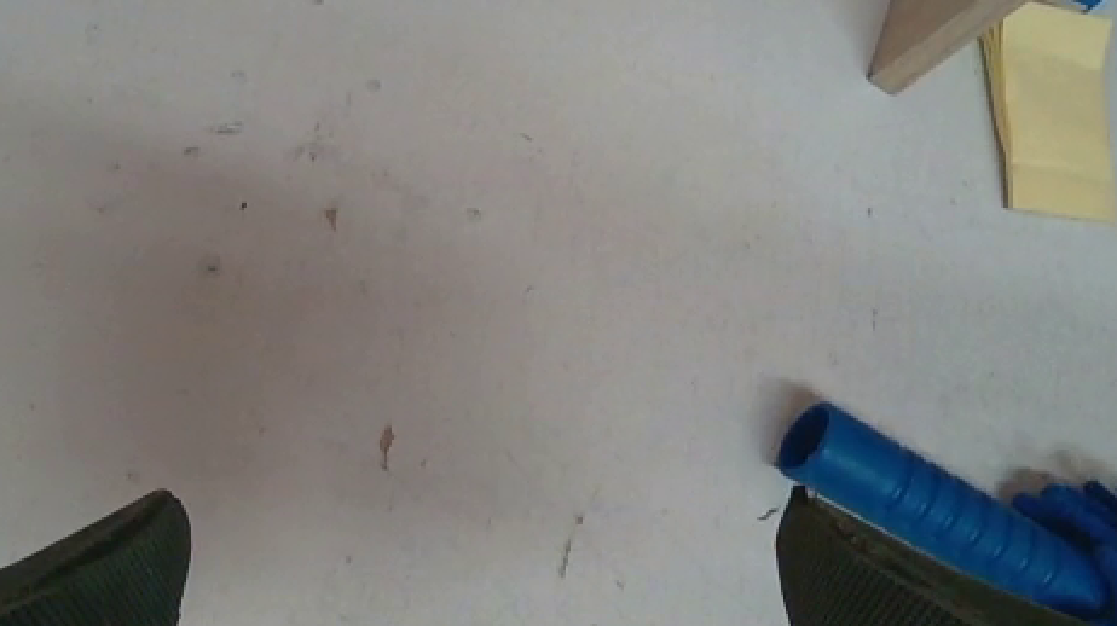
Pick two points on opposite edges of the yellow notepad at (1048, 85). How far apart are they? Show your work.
Actual size ≈ 7.4 cm
Edge pixels: (1045, 5), (1053, 213)
Apparent size = √((1053 - 1045)² + (213 - 5)²) = 208 px
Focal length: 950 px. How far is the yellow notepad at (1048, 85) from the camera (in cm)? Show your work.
Depth = focal length × actual size / apparent size = 950 × 7.4 / 208 = 33.8 cm
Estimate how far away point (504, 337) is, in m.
0.26
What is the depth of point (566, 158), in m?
0.28
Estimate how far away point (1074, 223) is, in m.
0.34
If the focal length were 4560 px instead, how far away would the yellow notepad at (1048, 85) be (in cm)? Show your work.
Depth = focal length × actual size / apparent size = 4560 × 7.4 / 208 = 162.2 cm
